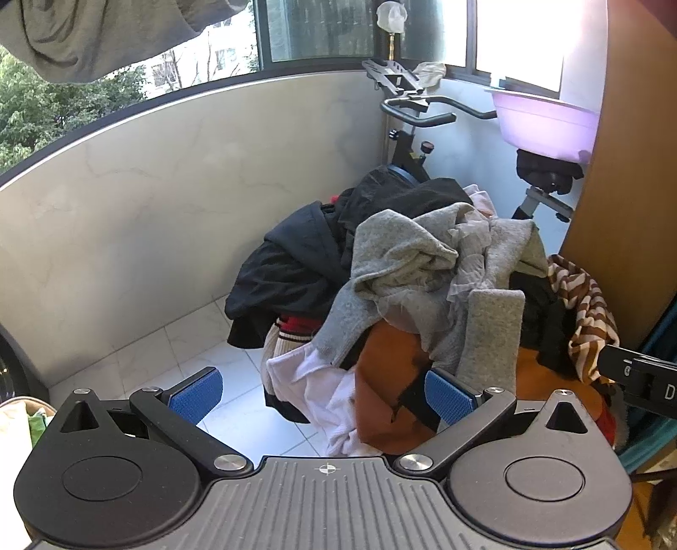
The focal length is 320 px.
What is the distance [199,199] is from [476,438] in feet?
4.377

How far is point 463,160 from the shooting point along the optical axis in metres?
1.228

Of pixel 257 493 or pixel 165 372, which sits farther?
pixel 165 372

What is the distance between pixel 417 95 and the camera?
99.4 centimetres

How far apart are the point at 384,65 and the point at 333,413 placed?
125.2 centimetres

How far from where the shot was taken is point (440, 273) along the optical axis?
46.8 cm

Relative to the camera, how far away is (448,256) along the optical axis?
0.443 meters

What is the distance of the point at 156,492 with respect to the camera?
1.76 inches

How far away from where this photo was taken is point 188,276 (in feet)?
4.478

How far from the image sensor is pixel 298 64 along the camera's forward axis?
117.1 centimetres

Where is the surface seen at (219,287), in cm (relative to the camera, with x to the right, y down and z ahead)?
(-52.0, -2.0, 150.2)

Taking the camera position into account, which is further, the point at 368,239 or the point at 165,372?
the point at 165,372

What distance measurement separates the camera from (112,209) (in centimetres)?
99.5

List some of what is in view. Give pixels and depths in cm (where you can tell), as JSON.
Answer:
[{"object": "khaki cloth", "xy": [97, 33]}, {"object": "black jacket", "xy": [292, 266], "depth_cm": 61.9}, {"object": "lilac basin", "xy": [546, 126], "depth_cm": 61.6}]

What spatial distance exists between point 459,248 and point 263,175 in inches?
42.56

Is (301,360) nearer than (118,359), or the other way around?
(301,360)

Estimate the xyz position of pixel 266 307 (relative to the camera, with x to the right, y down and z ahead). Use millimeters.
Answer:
(-117, 32, 620)

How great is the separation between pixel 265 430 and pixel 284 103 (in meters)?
1.327
